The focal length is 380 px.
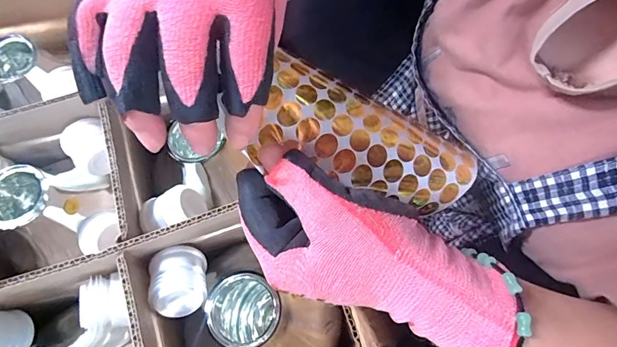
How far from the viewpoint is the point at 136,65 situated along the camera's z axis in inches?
5.63

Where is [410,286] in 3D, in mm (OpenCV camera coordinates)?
(47, 52, 175)

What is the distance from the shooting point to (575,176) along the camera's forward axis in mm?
210

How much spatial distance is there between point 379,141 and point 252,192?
0.08 meters

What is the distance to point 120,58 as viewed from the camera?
140 mm

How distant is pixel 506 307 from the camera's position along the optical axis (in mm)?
181

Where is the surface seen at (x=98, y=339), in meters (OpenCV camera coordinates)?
(-0.162, 0.128, 0.293)

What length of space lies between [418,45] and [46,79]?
34.2cm

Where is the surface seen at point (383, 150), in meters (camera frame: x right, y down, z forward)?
(0.043, -0.013, 0.216)

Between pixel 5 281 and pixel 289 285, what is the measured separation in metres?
0.22

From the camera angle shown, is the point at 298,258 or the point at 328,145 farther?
the point at 328,145

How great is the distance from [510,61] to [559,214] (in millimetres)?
99

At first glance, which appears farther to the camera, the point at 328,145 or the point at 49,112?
the point at 49,112

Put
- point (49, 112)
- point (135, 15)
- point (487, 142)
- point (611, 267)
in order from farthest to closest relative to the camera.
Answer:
point (49, 112)
point (487, 142)
point (611, 267)
point (135, 15)

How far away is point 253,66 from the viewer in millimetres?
149

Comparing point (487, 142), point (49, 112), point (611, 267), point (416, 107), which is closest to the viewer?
point (611, 267)

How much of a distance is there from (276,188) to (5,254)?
0.31 m

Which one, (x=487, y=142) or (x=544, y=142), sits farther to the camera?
(x=487, y=142)

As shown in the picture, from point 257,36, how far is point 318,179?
6.8 centimetres

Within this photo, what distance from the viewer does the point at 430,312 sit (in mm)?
178

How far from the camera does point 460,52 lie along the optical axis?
0.861 feet

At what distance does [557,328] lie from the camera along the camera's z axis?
200 millimetres

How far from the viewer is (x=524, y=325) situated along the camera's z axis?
0.18 m
